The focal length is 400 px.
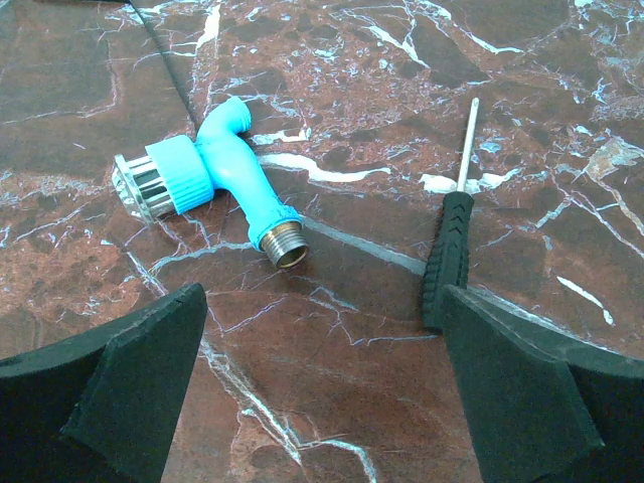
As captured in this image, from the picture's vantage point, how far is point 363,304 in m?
0.196

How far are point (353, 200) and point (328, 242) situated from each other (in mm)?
28

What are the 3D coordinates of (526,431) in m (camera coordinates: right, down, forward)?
(0.045, 0.042, 0.087)

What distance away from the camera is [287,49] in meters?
0.267

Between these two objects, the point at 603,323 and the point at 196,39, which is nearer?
the point at 603,323

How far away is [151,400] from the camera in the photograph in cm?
10.6

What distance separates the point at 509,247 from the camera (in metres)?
0.204

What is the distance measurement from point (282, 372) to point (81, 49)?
0.874ft

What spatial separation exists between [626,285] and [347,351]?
142 mm

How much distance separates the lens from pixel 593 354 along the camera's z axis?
0.081 m

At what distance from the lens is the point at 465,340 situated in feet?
0.412

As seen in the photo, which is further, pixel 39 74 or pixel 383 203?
pixel 39 74

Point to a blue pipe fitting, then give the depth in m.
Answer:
[225,172], 0.203 m

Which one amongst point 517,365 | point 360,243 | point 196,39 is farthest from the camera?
point 196,39

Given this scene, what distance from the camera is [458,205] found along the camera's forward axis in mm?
201

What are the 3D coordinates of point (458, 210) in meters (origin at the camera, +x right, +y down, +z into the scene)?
(0.068, -0.017, 0.199)

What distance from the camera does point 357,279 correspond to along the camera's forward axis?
0.660 feet

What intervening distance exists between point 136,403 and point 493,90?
0.252 meters

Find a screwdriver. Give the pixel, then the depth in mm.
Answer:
[448,258], 189 mm
